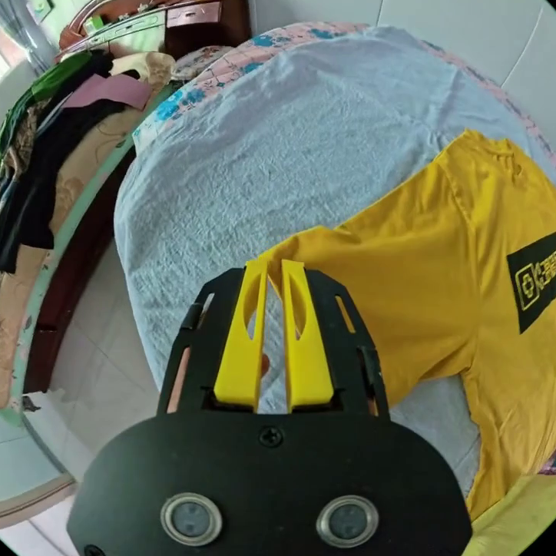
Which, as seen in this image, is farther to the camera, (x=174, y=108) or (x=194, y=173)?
(x=174, y=108)

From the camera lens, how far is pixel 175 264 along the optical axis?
226 millimetres

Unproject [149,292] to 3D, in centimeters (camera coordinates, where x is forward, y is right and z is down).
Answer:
(21.9, -14.5, 1.7)

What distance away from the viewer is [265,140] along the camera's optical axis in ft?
0.850

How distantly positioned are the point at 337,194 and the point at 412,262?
0.118m

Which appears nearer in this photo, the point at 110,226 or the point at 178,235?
the point at 178,235

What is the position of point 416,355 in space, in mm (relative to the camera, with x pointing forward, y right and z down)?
(198, 149, 85)

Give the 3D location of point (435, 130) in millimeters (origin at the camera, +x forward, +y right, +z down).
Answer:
(273, 288, -261)

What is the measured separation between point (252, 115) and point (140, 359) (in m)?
1.323

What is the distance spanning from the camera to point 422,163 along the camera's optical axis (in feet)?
0.843

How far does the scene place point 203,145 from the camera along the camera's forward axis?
0.244m

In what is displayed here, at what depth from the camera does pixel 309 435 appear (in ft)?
0.160

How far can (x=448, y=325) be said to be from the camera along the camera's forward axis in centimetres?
20.5

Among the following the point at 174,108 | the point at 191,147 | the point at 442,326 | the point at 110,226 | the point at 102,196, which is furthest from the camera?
the point at 110,226

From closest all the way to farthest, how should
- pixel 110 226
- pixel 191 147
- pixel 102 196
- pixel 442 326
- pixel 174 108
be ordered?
pixel 442 326, pixel 191 147, pixel 174 108, pixel 102 196, pixel 110 226

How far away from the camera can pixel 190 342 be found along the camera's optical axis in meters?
0.075

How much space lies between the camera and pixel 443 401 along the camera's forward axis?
0.637 ft

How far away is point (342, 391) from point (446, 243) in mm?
265

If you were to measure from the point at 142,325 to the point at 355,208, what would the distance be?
0.924 feet

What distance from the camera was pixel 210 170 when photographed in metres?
0.246

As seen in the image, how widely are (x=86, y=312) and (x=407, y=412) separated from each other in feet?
5.648
